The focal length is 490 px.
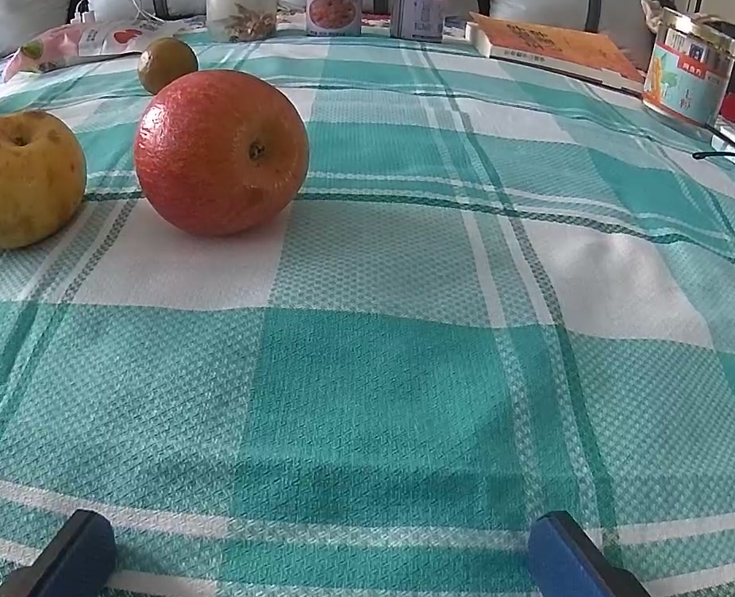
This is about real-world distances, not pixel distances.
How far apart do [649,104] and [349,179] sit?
42.1 cm

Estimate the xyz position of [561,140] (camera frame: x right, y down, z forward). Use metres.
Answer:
(0.135, -0.113, 0.310)

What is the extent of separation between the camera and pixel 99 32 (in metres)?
0.45

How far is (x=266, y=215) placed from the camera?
18.2 cm

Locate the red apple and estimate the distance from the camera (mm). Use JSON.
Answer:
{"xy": [221, 150], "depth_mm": 158}

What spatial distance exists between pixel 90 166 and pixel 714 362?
1.053 ft

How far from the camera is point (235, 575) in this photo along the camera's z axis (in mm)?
93

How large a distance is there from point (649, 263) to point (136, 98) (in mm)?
366

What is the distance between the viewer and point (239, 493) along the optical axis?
109 millimetres

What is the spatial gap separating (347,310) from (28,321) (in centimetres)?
11.7

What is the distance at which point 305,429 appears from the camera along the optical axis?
4.92 inches

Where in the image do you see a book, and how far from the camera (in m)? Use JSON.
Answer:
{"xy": [550, 43], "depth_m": 0.521}

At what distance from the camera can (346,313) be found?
0.16 metres

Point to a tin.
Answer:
(692, 67)

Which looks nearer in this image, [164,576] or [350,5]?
[164,576]

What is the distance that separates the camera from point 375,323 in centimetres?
15.8

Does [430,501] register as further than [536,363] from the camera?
No

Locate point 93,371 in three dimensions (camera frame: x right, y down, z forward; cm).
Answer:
(-8.4, 2.0, 13.3)

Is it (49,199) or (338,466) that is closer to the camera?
(338,466)

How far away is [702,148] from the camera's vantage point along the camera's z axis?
15.29 inches
